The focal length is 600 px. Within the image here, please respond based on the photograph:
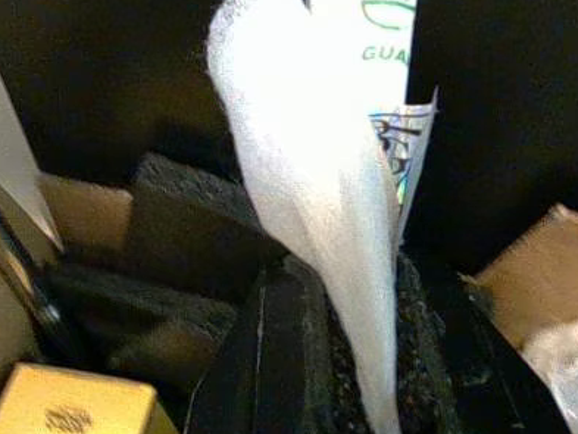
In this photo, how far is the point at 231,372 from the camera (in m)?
0.066

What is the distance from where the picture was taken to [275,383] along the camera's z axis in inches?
2.53

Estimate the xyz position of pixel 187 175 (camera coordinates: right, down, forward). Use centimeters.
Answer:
(-6.0, -2.4, 34.8)

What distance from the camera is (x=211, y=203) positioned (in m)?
0.345

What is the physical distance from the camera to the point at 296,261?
77 millimetres

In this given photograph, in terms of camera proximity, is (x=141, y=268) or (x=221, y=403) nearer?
(x=221, y=403)

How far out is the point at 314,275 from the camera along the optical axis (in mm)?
75

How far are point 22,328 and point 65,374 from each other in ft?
0.200

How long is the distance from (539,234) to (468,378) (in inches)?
10.98

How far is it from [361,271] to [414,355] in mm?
11

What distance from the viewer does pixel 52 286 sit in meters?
0.430

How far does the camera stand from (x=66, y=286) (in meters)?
0.428

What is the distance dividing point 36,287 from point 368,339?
0.402 m

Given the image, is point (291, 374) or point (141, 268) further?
point (141, 268)

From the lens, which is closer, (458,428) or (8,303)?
(458,428)

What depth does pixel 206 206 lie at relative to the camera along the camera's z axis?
0.344m

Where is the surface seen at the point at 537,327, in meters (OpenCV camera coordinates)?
(0.166, 0.074, 0.399)

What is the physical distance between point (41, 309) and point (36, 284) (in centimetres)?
2.1

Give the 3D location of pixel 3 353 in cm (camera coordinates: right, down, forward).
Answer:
(-20.6, 9.9, 42.4)

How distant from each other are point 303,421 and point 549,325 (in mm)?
377

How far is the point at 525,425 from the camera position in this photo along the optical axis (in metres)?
0.062
